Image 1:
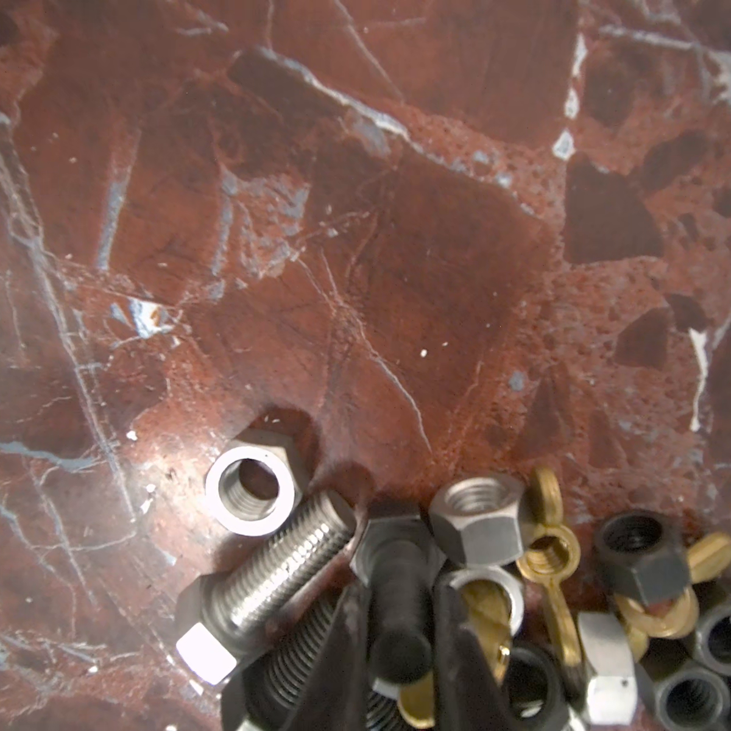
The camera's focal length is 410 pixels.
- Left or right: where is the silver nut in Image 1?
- Right.
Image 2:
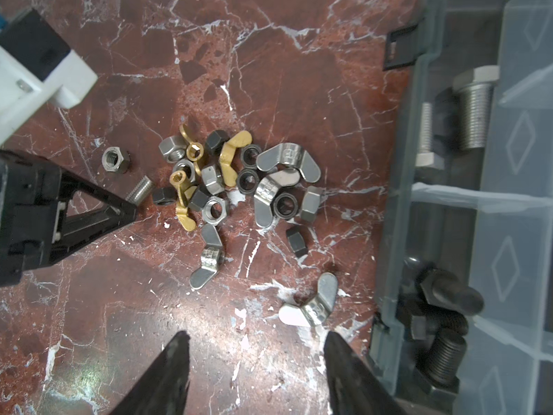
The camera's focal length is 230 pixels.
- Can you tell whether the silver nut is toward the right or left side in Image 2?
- Left.
